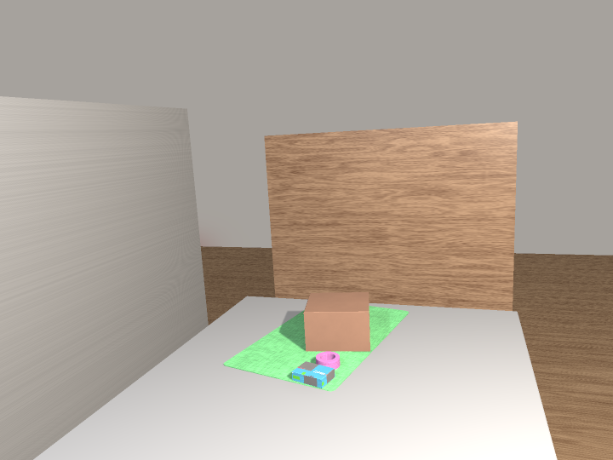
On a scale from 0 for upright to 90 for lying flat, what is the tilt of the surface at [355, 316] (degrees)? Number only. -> 2
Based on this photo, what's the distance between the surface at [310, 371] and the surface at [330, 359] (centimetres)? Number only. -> 6.3
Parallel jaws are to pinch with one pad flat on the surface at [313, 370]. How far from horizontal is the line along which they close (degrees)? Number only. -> 90
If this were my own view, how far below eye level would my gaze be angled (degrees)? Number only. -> 11
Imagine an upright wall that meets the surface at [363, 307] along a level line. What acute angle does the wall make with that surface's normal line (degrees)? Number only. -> 0
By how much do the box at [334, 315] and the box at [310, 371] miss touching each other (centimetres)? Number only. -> 8.5
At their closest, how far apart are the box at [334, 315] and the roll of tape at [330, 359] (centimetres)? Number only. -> 3.9
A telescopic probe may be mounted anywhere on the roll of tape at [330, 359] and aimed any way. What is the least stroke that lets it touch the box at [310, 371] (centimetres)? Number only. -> 1.3
